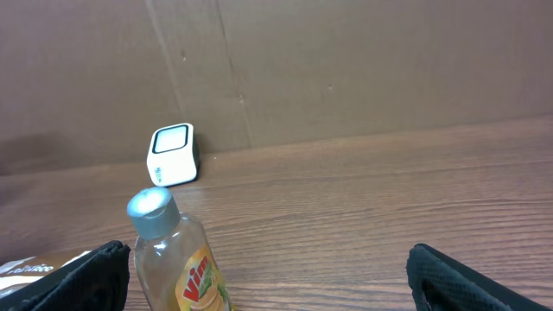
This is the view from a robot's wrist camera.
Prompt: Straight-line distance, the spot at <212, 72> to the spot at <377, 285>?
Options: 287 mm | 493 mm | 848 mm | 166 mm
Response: 493 mm

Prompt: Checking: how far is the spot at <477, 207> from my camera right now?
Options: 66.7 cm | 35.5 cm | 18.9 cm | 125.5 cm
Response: 35.5 cm

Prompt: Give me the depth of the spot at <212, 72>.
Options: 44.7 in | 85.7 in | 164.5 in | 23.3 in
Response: 23.3 in

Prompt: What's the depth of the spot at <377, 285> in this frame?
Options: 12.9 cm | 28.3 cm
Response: 28.3 cm

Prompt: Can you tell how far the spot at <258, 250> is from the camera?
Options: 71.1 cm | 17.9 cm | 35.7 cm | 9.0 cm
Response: 35.7 cm

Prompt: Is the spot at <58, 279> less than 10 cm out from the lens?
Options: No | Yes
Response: Yes

